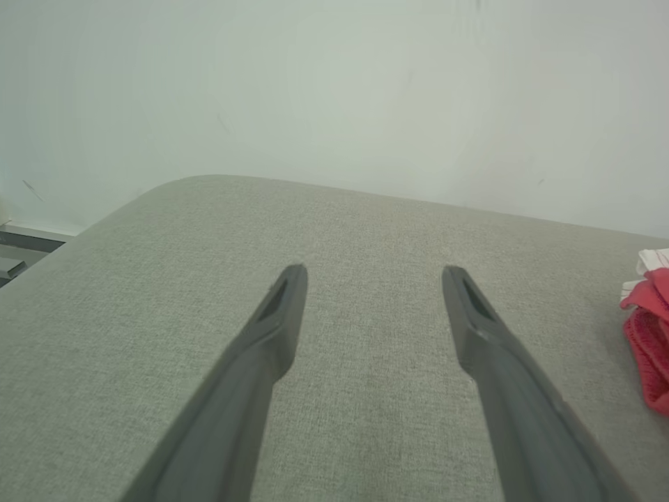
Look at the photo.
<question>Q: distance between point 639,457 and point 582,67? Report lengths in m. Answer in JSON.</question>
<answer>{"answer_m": 0.558}</answer>
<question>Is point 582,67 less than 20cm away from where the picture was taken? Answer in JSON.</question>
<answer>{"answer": false}</answer>
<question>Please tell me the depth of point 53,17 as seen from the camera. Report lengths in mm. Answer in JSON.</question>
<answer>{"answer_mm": 605}</answer>
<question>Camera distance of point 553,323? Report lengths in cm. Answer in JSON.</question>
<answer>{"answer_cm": 24.4}</answer>
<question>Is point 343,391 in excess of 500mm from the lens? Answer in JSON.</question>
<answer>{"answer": false}</answer>
